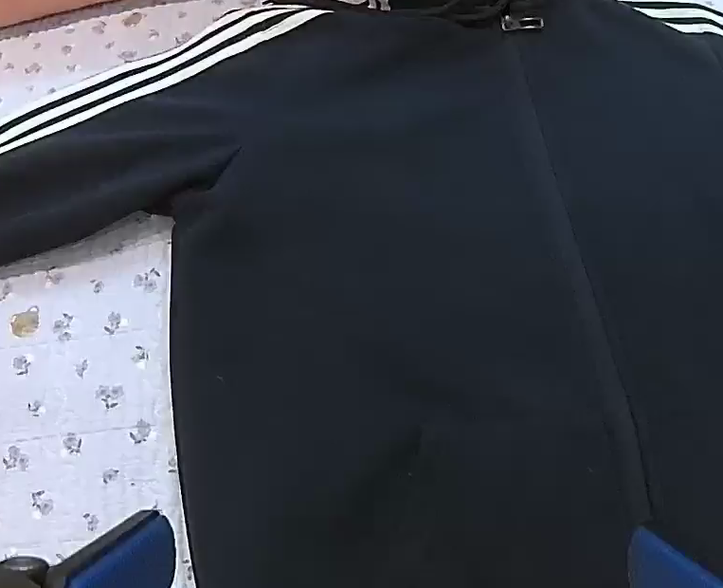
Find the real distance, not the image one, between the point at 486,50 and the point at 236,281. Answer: ~33.1 cm
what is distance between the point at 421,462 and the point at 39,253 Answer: ~36.7 cm
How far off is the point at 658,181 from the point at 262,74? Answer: ~37.3 cm
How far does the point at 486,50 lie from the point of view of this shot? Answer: ~63.8 cm
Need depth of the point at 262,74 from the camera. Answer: ~63.8 cm
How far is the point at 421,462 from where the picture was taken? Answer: ~43.4 cm
